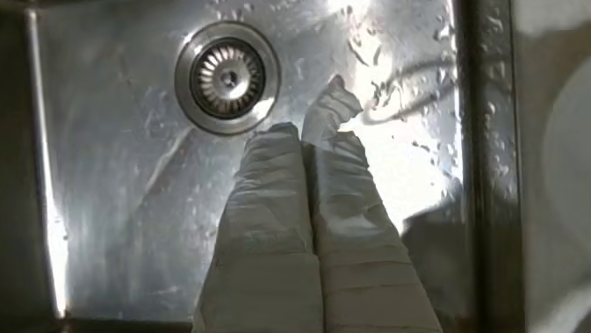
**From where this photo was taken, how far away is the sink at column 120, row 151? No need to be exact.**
Roughly 64 cm.

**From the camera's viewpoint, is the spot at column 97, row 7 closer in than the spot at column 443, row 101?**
No.

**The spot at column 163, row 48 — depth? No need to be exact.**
Roughly 61 cm.

